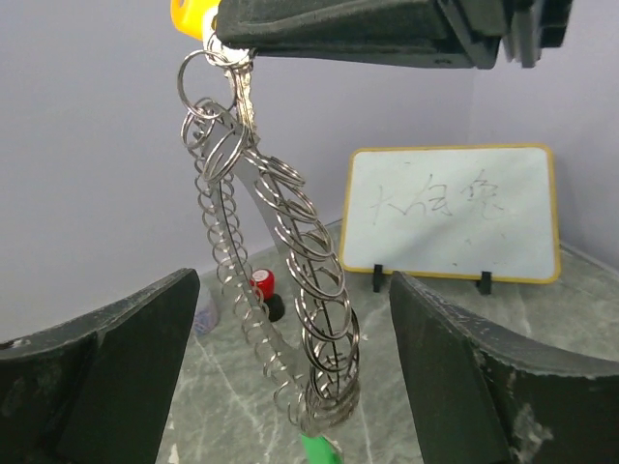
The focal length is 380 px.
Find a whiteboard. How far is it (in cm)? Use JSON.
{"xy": [446, 212], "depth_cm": 56.4}
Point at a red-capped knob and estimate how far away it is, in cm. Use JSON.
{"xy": [263, 277], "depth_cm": 52.0}
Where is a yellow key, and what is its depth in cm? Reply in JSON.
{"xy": [188, 14], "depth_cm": 14.6}
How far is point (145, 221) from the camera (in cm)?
60.6
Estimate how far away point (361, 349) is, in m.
0.489
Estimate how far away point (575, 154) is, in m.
0.563
